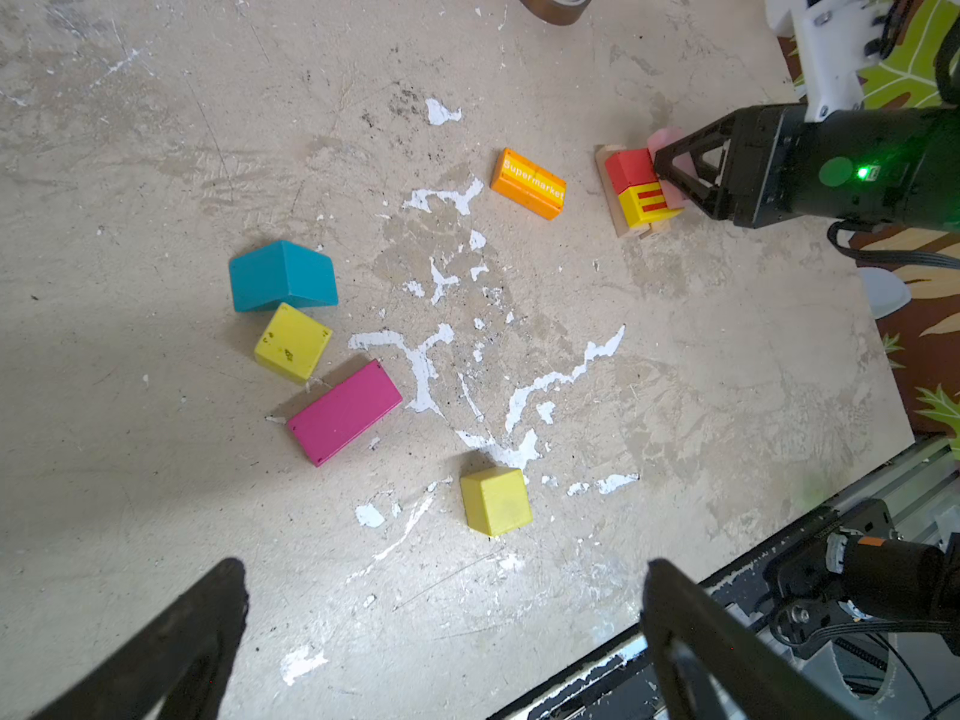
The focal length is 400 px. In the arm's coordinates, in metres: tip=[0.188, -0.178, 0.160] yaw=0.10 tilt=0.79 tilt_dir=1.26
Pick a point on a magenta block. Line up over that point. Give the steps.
Magenta block: at (340, 416)
Spot straight below the gripper: (341, 516)
Offset right in the image: about -0.005 m
Offset up in the image: about 0.052 m
Image right, in the arm's axes = (cos(yaw), sin(yaw)) = (cos(0.10), sin(0.10)) = (0.995, 0.100)
Image up, in the arm's axes = (-sin(yaw), cos(yaw)) = (-0.100, 0.995)
Move = offset right * image right + offset up * image up = -0.005 * (0.995, 0.100) + 0.052 * (-0.100, 0.995) = (-0.010, 0.051) m
New position = tip + move = (0.188, -0.178) + (-0.010, 0.051) = (0.178, -0.127) m
Length of the move = sqrt((-0.010)^2 + 0.051^2) = 0.052 m
Lined up to begin with (within 0.02 m)? 0.052 >= 0.02, so no
